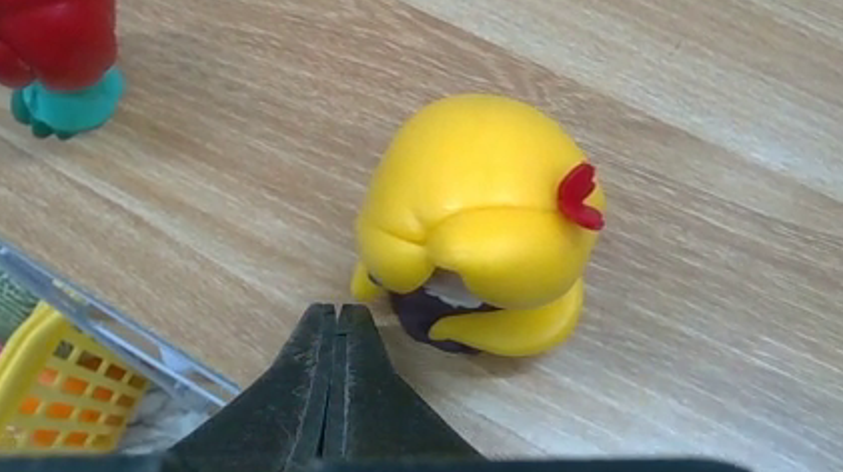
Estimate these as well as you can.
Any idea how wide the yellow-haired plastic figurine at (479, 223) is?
~3.5 centimeters
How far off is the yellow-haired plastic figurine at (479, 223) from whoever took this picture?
~10.9 centimeters
